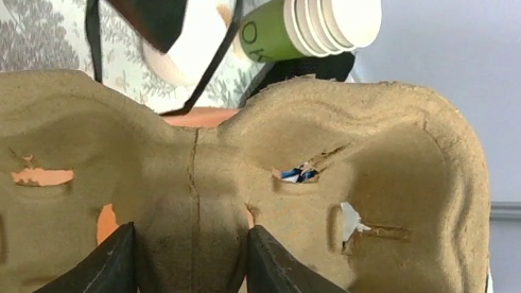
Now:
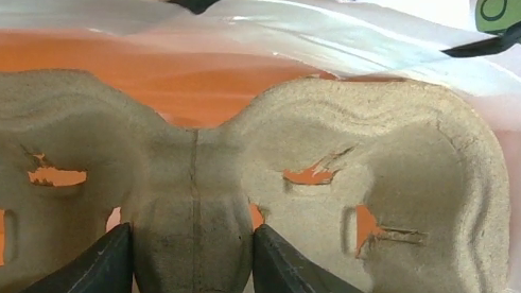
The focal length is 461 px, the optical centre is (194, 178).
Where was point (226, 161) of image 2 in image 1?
moved
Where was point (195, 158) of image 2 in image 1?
moved
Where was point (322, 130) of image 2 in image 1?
moved
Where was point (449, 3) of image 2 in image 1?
[214, 35]
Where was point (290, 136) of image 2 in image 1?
moved
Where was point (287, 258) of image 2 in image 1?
on the gripper
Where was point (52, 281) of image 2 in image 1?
on the gripper
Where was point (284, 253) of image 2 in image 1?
on the gripper
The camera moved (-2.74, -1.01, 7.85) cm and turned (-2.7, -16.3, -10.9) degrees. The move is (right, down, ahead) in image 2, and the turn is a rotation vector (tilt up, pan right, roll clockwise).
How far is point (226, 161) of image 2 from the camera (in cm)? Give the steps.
Same point in image 1: it moved, so can't triangulate
Depth ≈ 13.4 cm
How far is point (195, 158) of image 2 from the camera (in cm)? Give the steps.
Same point in image 1: it moved, so can't triangulate
Depth ≈ 13.3 cm
